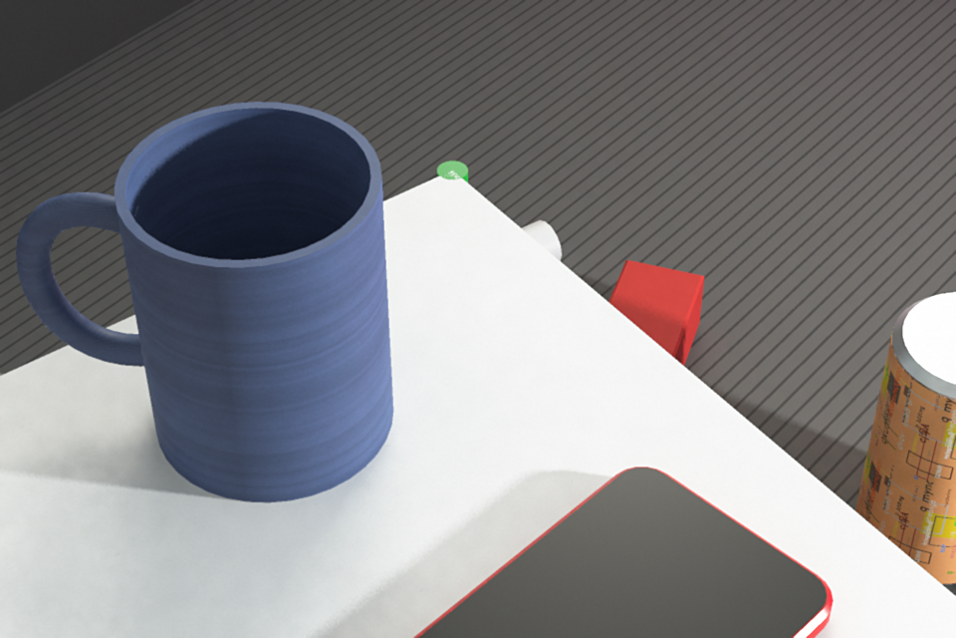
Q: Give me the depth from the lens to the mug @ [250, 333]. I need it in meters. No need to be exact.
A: 0.49 m
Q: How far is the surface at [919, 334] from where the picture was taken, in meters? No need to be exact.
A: 0.75 m
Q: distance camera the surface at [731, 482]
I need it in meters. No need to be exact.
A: 0.54 m
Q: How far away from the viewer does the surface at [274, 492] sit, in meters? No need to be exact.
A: 0.53 m
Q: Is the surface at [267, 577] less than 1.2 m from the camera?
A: yep
